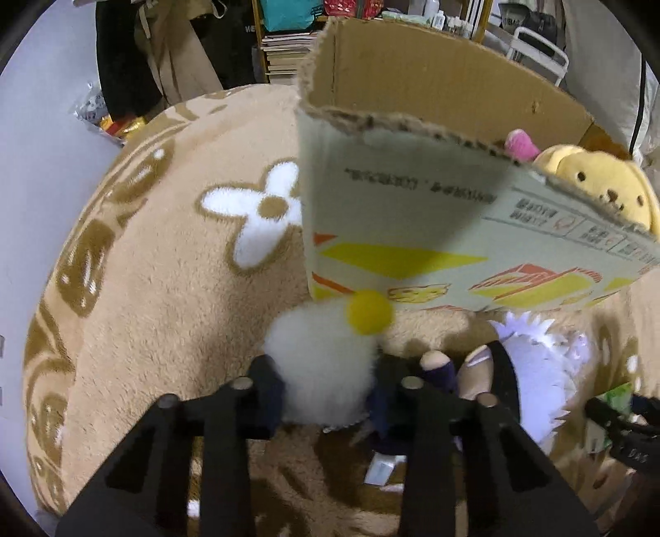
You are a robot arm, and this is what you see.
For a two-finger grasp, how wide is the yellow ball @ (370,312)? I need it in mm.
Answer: about 21 millimetres
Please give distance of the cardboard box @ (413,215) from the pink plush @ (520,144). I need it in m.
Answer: about 0.17 metres
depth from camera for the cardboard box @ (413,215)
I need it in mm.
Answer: about 58 millimetres
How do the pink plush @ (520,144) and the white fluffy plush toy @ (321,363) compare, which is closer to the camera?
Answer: the white fluffy plush toy
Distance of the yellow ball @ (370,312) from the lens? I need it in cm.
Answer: about 10 centimetres
